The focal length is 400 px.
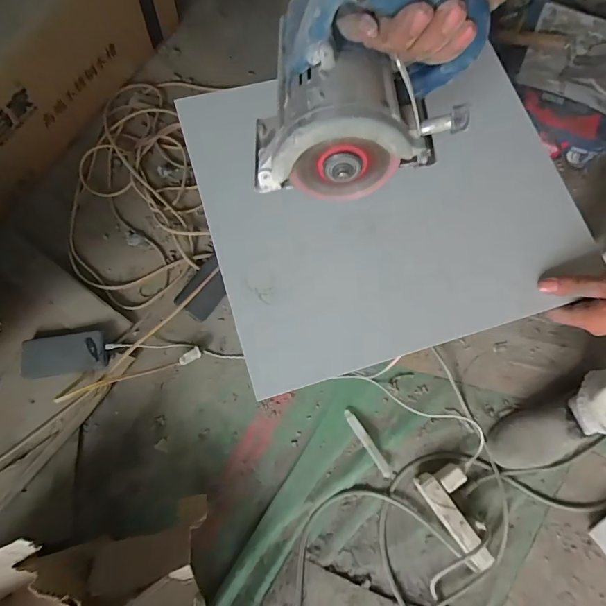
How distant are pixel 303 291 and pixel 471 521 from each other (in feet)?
1.951

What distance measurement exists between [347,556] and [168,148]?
93.8 cm

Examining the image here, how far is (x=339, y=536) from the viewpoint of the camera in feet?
2.484

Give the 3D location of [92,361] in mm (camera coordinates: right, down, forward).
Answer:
(-398, 111, 764)

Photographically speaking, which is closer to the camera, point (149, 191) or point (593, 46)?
point (149, 191)

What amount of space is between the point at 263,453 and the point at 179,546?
208mm

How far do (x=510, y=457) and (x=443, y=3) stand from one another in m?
0.778

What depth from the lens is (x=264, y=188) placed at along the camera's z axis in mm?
391

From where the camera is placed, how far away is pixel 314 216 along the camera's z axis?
487 millimetres

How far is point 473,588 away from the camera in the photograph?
74.1 cm

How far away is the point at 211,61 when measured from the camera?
1.022 m

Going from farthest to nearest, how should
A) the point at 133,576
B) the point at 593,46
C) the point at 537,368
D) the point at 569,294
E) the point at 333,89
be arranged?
1. the point at 593,46
2. the point at 537,368
3. the point at 133,576
4. the point at 569,294
5. the point at 333,89

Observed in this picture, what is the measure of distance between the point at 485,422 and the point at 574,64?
34.22 inches

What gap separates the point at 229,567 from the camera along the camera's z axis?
732 mm

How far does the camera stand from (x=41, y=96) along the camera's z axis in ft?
2.615

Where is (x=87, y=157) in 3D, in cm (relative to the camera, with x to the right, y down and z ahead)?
(-48.3, -32.6, 90.7)

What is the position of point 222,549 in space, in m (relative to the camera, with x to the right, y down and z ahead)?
(-0.149, 0.453, 0.743)

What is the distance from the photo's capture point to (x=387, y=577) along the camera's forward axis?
745mm

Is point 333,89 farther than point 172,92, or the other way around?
point 172,92

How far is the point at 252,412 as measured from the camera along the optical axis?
2.646ft

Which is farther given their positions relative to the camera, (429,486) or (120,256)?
(120,256)

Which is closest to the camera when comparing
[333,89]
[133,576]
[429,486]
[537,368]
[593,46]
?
[333,89]

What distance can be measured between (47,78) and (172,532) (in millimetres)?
874
